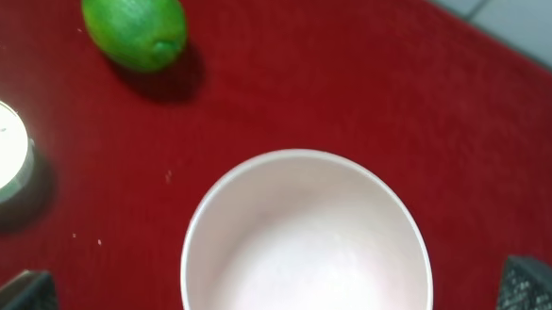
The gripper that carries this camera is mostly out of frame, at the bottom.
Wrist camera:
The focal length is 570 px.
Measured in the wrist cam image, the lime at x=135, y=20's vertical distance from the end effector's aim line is 0.01 m up.
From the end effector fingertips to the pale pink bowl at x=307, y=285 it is 0.28 m.
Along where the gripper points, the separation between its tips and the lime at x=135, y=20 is 0.29 m.
